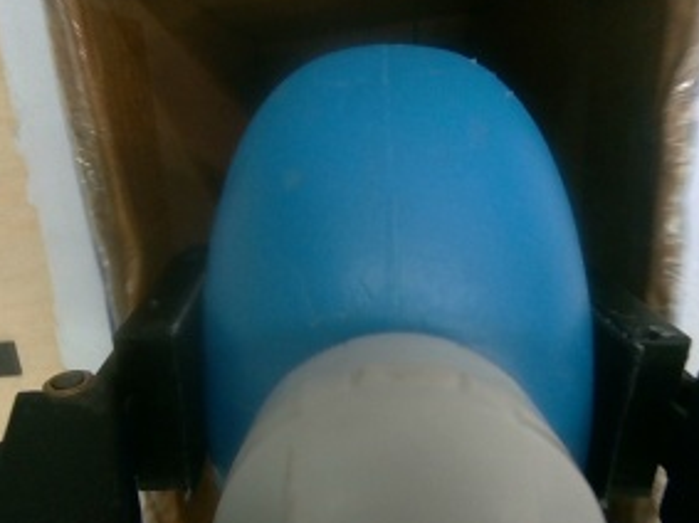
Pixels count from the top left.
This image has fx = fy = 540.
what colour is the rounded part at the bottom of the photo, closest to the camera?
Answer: light grey
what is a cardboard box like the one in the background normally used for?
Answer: storing or shipping things
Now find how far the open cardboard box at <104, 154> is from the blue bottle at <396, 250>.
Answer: Approximately 5.8 cm.
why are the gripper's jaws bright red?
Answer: they aren't red, the gripper's jaws are black.
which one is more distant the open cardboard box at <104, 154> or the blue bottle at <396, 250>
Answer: The open cardboard box.
